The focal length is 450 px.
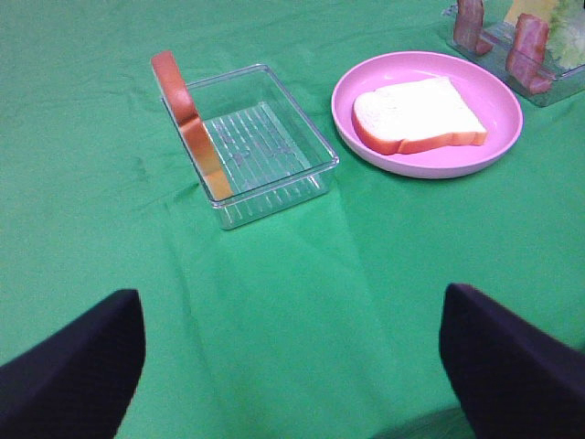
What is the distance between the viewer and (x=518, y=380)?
0.280 ft

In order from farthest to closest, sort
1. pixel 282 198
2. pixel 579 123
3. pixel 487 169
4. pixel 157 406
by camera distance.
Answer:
pixel 579 123
pixel 487 169
pixel 282 198
pixel 157 406

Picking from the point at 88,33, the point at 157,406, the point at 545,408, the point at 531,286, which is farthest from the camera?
the point at 88,33

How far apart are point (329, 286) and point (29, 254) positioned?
286 millimetres

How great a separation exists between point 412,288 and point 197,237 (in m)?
0.207

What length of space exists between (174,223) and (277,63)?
0.976 feet

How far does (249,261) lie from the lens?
0.422 m

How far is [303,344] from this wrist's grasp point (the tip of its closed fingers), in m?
0.263

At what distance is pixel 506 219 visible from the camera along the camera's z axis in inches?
17.56

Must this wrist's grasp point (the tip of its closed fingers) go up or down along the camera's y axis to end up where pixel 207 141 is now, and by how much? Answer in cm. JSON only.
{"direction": "up", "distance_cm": 8.4}

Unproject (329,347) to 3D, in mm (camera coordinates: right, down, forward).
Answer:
(31, 119, 367)

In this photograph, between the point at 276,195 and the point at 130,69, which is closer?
the point at 276,195

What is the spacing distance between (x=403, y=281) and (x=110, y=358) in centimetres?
33.7

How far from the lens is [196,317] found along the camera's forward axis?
0.386 meters

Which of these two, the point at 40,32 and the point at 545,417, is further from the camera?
the point at 40,32

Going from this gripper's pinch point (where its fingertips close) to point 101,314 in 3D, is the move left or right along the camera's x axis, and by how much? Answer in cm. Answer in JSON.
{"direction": "left", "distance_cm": 4.2}

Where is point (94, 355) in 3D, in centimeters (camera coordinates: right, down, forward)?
(-4.0, 3.2, 9.3)

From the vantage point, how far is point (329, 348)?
36.5cm

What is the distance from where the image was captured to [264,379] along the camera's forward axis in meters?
0.352

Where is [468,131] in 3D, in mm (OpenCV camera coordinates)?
(194, -75, 496)

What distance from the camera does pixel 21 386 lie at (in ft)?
0.244

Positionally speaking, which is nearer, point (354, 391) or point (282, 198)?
point (354, 391)

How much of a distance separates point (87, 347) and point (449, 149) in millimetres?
477

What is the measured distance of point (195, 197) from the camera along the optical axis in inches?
18.72

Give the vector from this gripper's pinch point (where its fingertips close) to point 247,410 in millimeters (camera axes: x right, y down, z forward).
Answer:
(-32, 124, 217)

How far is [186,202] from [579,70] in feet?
1.555

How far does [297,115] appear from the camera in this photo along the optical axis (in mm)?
498
